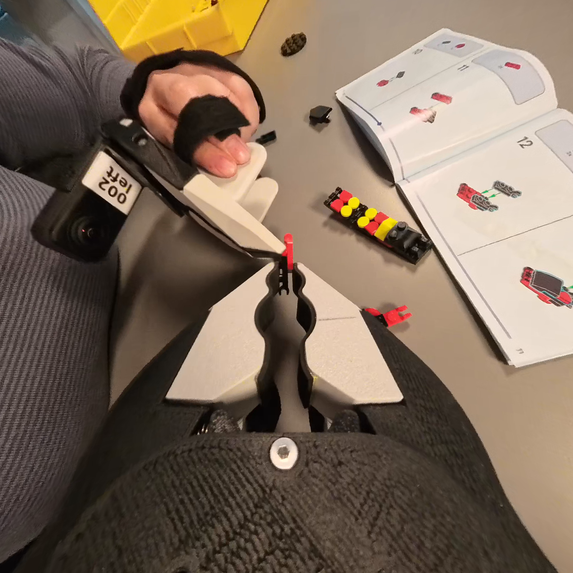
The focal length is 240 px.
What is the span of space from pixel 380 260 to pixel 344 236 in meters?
0.033

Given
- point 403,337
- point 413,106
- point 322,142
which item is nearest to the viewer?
point 403,337

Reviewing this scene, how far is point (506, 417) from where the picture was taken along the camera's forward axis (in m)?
0.116

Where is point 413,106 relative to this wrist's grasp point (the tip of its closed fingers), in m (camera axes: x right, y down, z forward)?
(0.093, -0.118, 0.022)

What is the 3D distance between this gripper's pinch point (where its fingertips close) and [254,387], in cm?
9.4

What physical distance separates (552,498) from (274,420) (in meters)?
0.131

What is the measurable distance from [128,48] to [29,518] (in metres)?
0.539

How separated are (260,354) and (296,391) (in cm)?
9.1

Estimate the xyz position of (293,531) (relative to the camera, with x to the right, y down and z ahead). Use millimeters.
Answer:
(1, 41, 40)

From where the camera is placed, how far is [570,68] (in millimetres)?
161

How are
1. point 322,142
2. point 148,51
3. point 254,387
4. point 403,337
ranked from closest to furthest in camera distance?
point 254,387 < point 403,337 < point 322,142 < point 148,51

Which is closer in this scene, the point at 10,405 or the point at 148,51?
the point at 10,405

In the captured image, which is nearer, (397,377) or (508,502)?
(508,502)

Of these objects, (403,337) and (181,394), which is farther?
(403,337)

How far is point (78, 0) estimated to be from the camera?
1.635m

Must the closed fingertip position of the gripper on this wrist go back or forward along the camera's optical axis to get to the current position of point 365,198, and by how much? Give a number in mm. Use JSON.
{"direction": "forward", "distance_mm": 32}

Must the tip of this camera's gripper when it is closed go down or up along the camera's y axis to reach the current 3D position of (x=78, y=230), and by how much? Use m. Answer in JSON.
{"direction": "up", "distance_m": 0.028}

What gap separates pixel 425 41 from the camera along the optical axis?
21.5 centimetres

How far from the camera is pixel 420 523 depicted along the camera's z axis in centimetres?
4.1

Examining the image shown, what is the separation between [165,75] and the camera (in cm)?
14.9

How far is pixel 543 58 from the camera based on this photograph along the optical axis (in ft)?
0.559

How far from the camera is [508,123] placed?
0.522 feet

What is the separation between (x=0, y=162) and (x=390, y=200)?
1.277 ft

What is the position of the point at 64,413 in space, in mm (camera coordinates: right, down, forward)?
(-155, 88, 168)

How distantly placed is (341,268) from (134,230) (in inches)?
9.76

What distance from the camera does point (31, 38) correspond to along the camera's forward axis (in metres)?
1.739

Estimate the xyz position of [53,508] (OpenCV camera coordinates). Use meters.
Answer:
(-0.159, 0.151, 0.163)
